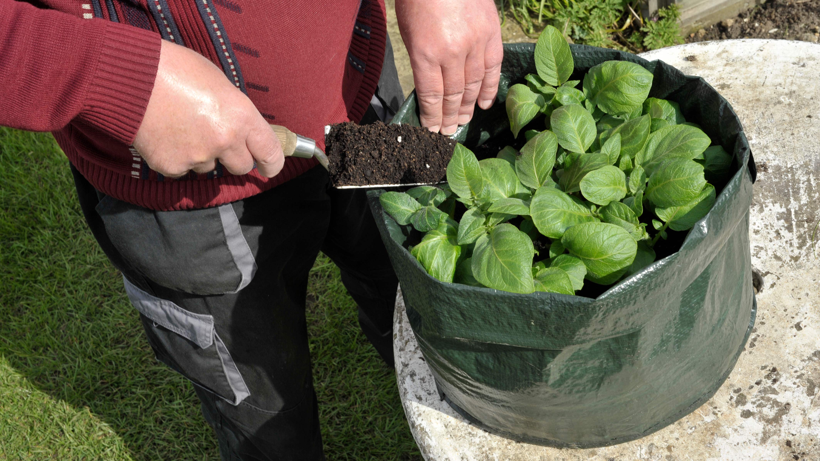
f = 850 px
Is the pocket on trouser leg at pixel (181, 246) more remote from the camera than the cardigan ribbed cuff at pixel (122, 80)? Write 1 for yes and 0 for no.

1

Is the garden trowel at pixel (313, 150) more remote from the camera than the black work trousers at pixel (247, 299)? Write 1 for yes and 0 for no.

0

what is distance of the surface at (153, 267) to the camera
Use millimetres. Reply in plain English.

In camera coordinates, the surface at (153, 267) has a depth of 937 mm.

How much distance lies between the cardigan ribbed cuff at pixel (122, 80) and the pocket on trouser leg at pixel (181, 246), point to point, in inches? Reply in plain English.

distance from the cardigan ribbed cuff at pixel (122, 80) to the pocket on trouser leg at pixel (181, 246) is roughly 9.5 in

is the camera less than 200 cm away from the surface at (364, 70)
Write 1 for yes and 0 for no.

1

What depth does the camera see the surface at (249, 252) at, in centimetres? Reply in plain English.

The surface at (249, 252) sits 96.6 cm from the camera.

